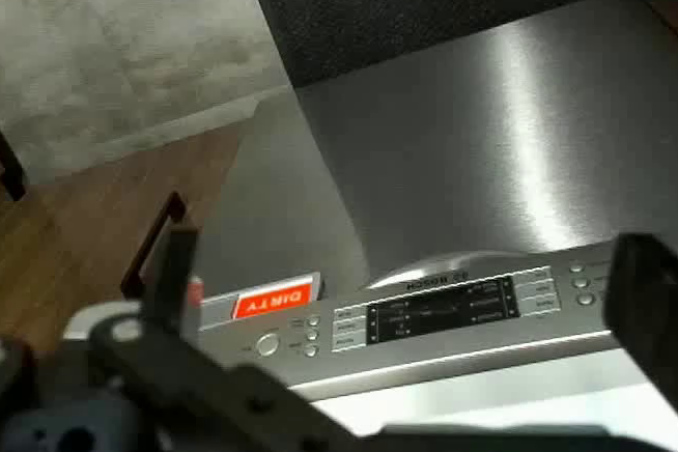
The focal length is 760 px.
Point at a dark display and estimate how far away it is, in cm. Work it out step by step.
Location: (473, 304)
Edges: (367, 324), (513, 295)
Span in the image = √((513 − 367)² + (324 − 295)²) = 149 px
Actual span ≈ 11.8 cm
Distance = focal length × actual span ÷ span in the image = 760 × 11.8 ÷ 149 = 60.2 cm
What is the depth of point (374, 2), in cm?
126.9
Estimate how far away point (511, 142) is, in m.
0.83
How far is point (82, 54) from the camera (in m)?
1.44
